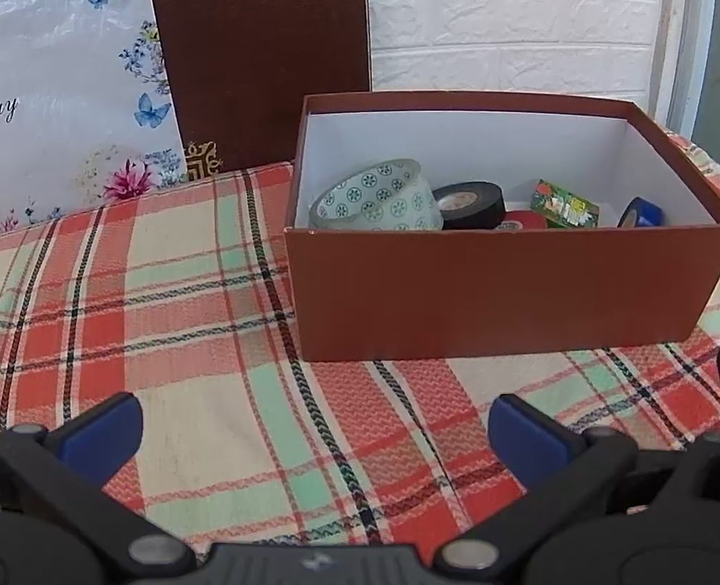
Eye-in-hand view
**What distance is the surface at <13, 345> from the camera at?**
~32.5 cm.

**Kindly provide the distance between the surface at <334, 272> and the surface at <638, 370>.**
~20.8 cm.

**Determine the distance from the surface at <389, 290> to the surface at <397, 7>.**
~36.3 cm.

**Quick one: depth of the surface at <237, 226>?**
~43.1 cm.

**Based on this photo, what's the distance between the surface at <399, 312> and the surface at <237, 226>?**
~19.6 cm.

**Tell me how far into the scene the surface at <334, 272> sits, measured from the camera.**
~27.3 cm.

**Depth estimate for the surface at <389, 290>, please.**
~28.2 cm.

